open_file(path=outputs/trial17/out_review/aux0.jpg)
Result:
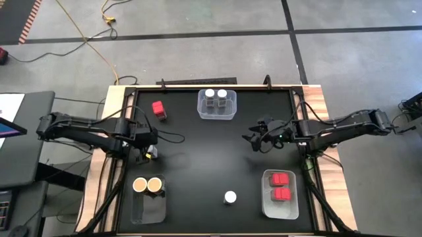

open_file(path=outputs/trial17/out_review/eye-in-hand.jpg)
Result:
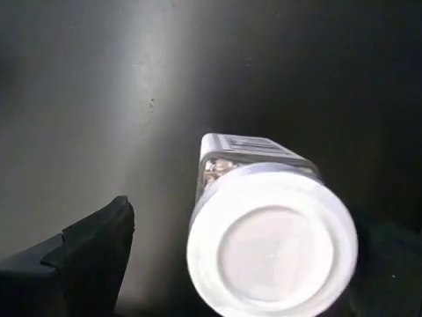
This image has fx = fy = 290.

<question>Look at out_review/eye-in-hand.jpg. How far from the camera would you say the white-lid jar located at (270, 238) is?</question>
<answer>2.9 inches.</answer>
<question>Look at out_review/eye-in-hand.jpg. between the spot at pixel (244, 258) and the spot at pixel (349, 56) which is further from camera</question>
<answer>The spot at pixel (349, 56).</answer>
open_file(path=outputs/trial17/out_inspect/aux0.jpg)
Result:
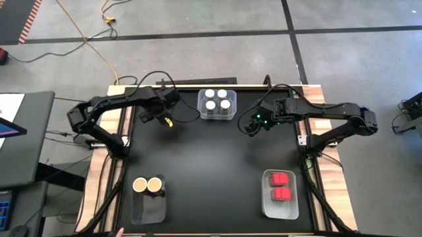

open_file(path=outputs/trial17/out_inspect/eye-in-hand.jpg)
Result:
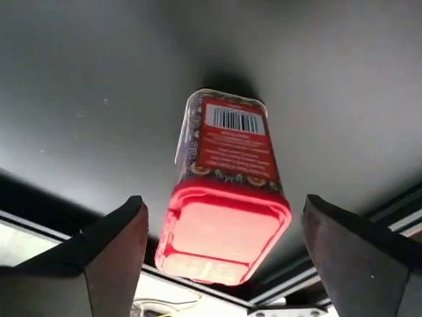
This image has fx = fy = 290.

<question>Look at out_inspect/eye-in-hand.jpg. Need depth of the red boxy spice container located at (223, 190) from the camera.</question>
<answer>4.3 inches.</answer>
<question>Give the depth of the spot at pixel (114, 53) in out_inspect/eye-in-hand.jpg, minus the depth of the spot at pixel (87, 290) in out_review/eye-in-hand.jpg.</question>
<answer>3.6 inches.</answer>
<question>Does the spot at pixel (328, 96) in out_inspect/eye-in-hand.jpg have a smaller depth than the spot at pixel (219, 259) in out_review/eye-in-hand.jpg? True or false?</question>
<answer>False.</answer>
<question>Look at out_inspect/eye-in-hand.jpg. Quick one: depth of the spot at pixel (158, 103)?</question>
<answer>7.0 inches.</answer>
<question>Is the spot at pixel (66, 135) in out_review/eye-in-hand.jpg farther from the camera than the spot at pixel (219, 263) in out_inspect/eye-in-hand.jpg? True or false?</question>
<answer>True.</answer>
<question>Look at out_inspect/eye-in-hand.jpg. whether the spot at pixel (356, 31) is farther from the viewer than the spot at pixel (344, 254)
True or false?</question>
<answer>True.</answer>
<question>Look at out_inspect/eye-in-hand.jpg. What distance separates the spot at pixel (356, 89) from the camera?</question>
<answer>6.5 inches.</answer>
